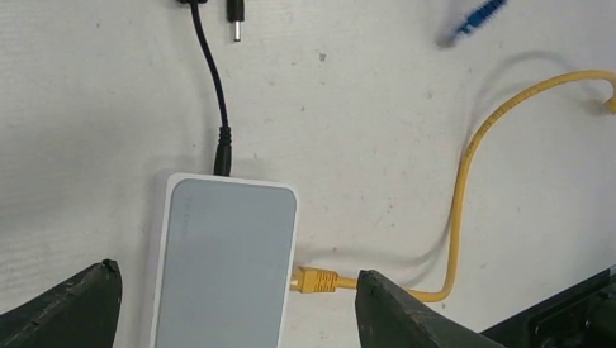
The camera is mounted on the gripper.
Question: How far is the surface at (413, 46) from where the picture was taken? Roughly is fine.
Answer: 360 millimeters

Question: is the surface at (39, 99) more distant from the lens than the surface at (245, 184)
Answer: no

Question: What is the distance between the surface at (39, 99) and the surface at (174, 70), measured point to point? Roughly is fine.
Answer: 64 millimeters

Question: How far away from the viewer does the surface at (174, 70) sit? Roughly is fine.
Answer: 261 millimeters

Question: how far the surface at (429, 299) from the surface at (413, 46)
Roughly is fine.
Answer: 169 millimeters

